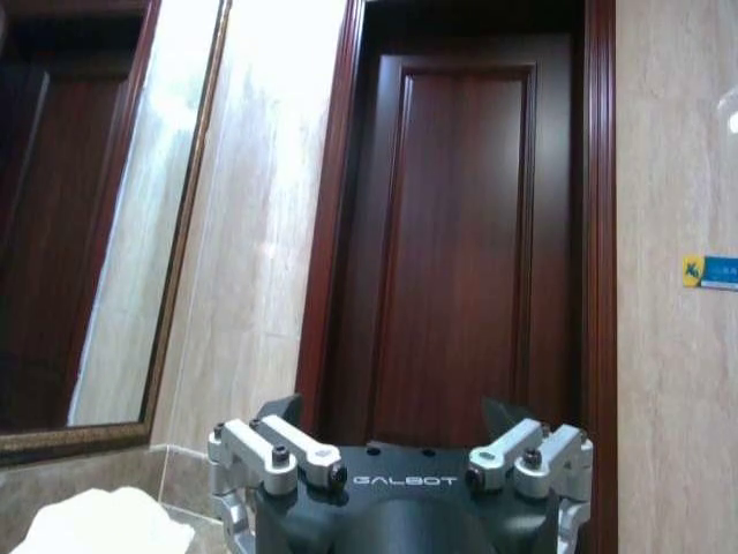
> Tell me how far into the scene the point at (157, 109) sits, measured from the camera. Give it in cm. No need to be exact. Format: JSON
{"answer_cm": 134}
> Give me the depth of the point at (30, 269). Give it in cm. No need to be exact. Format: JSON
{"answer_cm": 146}
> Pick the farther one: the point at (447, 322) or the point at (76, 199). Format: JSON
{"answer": "point at (76, 199)"}
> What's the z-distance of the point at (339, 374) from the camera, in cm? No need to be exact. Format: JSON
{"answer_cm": 112}
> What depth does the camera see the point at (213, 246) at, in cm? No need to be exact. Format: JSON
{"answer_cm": 120}
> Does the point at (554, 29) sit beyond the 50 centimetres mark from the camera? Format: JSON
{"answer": true}
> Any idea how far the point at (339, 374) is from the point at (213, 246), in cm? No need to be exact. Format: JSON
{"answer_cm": 51}
